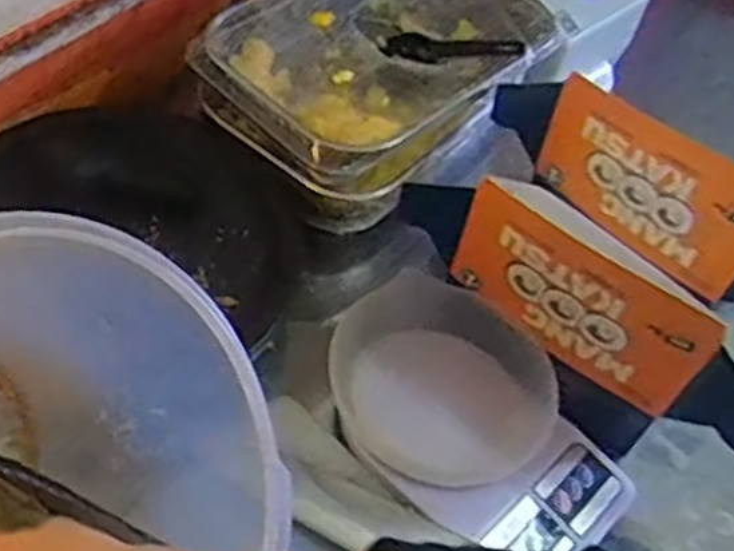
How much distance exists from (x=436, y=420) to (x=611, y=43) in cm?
57.2

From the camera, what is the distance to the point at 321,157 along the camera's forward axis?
71.5 centimetres

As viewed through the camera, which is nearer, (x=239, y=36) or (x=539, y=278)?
(x=539, y=278)

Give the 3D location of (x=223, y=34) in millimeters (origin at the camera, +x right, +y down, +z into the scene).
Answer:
(-126, -215, 790)

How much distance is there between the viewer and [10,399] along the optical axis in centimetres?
59.4

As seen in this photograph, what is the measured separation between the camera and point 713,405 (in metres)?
0.652

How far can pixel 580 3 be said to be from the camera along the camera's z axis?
3.361ft

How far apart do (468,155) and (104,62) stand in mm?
346

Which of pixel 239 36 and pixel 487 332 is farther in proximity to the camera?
pixel 239 36

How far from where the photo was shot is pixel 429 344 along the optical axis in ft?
2.317

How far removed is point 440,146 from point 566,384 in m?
0.261

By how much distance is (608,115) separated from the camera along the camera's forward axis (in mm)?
732

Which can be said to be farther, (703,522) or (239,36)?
(239,36)

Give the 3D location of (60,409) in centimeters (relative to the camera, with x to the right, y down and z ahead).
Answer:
(-20.0, 8.9, 58.0)

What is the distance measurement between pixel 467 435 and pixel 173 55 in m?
0.480

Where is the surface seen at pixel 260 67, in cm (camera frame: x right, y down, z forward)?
(-9.7, -18.8, 81.3)

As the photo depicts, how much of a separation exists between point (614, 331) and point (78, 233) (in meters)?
0.387

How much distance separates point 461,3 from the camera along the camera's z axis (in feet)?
2.913

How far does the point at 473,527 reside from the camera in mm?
659

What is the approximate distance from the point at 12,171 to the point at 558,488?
493mm

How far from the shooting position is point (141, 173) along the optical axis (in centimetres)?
73.5
